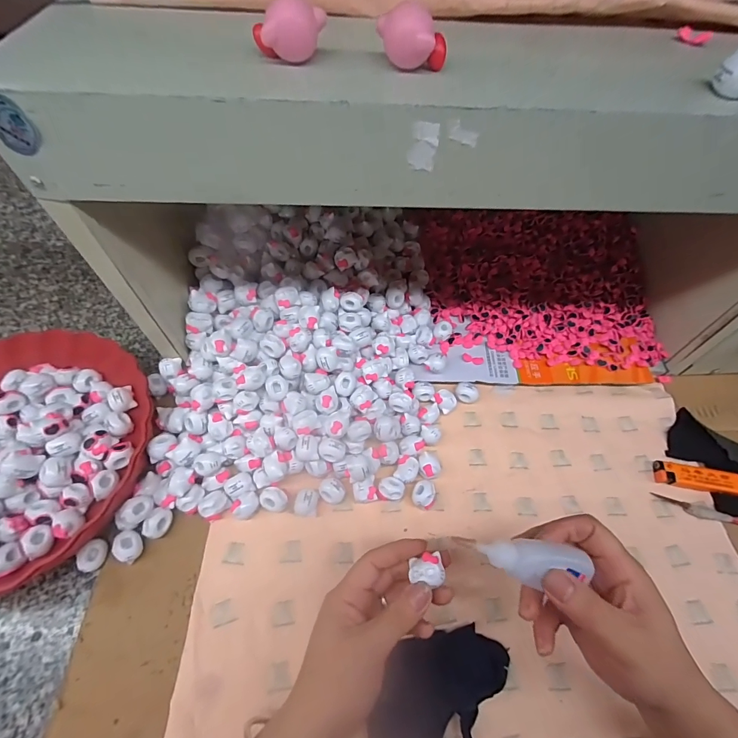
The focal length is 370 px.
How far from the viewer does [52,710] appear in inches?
11.18

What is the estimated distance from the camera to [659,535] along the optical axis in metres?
0.34

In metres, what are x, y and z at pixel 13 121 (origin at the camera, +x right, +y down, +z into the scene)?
(-0.187, -0.131, 0.210)

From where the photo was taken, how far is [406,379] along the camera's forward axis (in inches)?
15.40

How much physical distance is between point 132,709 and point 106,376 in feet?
0.97

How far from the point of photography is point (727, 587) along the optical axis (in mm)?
314

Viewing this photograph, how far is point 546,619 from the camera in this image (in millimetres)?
231

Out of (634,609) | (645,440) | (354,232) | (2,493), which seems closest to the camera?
(634,609)

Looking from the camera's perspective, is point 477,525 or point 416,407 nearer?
point 477,525

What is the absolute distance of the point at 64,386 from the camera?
0.40 metres

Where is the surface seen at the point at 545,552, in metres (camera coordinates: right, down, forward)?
(0.111, 0.115, 0.226)

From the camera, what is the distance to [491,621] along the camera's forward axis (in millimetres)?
310

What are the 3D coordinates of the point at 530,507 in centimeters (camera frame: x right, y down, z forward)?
(15.9, 13.6, 35.6)

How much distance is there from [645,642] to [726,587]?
8.09 inches

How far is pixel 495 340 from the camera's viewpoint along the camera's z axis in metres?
0.44

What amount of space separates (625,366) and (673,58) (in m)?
0.28

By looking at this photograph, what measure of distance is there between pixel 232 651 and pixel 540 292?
49.4 cm

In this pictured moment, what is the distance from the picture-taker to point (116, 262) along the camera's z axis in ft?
0.97

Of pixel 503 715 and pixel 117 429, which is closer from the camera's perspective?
pixel 503 715

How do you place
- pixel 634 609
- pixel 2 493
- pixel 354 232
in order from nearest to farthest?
1. pixel 634 609
2. pixel 2 493
3. pixel 354 232

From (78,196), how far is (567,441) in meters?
0.46

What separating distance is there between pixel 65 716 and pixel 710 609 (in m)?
0.52

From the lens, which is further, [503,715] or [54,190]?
[503,715]
